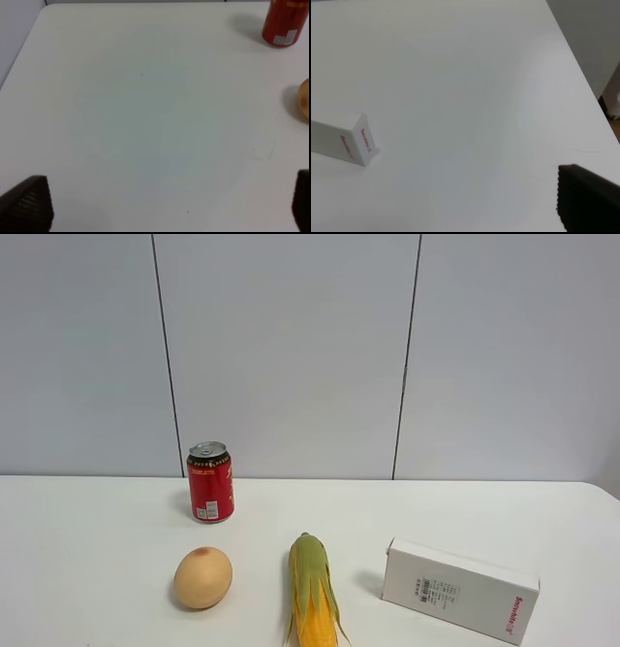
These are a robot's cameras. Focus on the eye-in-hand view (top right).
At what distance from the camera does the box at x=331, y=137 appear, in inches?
13.9 inches.
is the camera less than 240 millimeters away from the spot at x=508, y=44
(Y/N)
N.
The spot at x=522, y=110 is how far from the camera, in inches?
17.2 inches.
